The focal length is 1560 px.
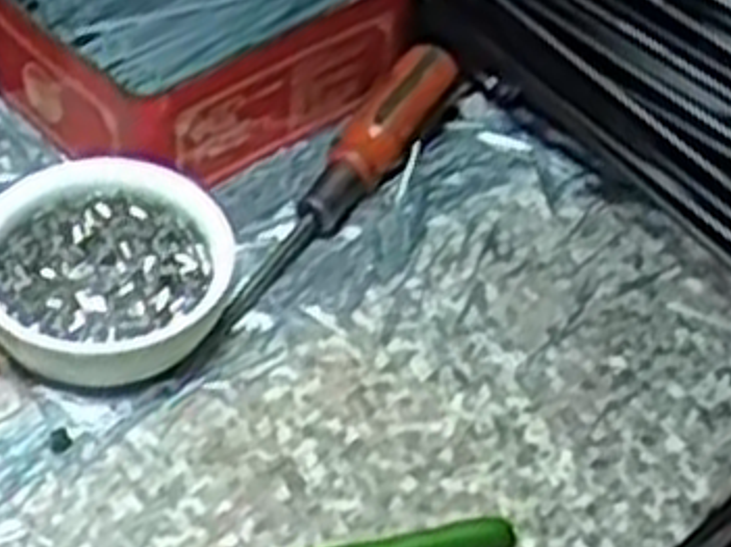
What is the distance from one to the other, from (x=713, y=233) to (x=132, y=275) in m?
0.18

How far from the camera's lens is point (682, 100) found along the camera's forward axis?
19.35 inches

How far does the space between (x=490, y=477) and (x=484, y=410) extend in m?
0.02

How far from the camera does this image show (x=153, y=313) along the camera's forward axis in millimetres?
438

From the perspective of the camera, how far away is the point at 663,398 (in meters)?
0.45

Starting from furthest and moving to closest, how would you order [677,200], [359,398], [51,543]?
[677,200], [359,398], [51,543]

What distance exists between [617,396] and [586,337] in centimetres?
2.2

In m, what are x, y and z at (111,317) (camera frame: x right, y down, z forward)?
(-0.072, 0.012, 0.440)

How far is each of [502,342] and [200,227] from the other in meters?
0.10

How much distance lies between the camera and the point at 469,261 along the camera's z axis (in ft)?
1.59

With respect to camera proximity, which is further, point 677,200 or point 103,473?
point 677,200

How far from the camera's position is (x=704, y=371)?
462 mm

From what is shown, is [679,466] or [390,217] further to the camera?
[390,217]

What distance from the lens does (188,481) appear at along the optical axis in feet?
1.37

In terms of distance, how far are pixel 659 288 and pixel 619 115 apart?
0.06m

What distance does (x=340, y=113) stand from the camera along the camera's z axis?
521 millimetres

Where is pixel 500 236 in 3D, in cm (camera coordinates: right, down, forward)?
(4.3, -1.2, 49.5)

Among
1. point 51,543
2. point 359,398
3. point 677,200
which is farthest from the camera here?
point 677,200

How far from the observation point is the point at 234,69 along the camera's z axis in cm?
47.8

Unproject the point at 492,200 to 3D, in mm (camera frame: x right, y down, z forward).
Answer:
(41, -24, 506)

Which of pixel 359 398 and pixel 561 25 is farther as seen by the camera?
pixel 561 25

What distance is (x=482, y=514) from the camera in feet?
1.36

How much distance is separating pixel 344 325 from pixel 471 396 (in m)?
0.04
